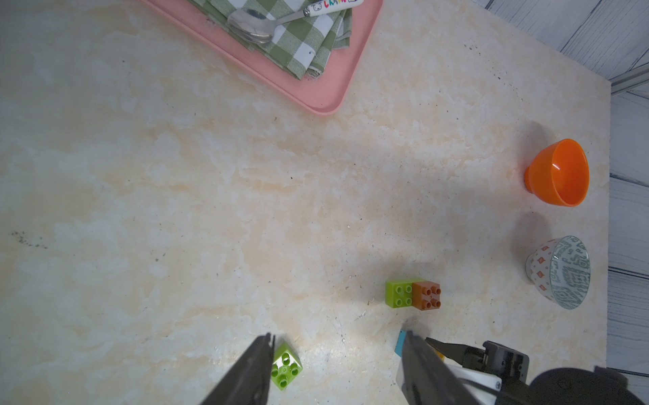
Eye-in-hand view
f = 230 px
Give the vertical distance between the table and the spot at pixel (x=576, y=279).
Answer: 1.8 in
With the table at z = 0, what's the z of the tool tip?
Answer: 7.5 in
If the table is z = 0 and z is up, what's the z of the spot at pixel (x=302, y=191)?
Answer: 0.0 in
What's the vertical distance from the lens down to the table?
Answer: 11.1 in
